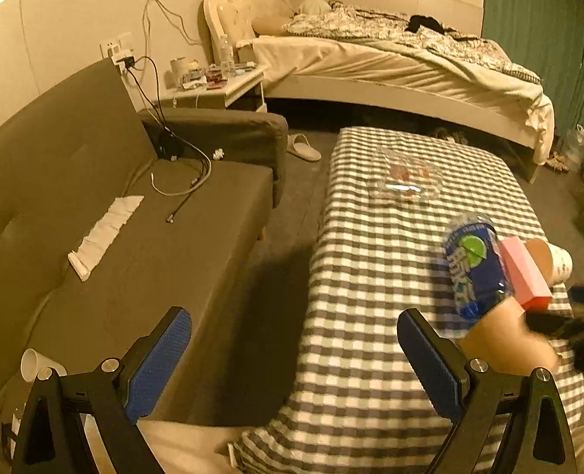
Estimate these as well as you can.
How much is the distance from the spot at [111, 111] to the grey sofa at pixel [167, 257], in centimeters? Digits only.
54.9
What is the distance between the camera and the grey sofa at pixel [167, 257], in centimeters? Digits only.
57.5
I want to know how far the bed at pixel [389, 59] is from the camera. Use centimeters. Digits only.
105.9
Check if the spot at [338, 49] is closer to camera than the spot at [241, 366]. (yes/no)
No.
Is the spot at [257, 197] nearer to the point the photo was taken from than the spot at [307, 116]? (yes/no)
Yes.
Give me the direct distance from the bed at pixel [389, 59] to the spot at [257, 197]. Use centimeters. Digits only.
105.0
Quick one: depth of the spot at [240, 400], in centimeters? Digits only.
62.5
